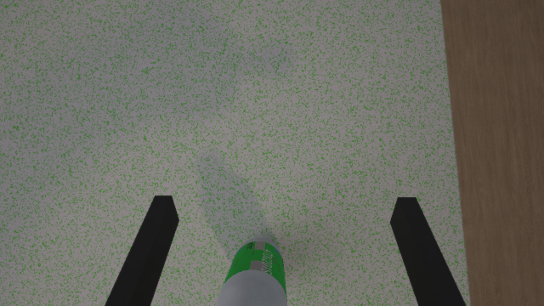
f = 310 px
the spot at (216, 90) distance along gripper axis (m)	0.211
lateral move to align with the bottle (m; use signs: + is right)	-0.019
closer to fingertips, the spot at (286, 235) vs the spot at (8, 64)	spot at (286, 235)
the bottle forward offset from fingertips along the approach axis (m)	0.019
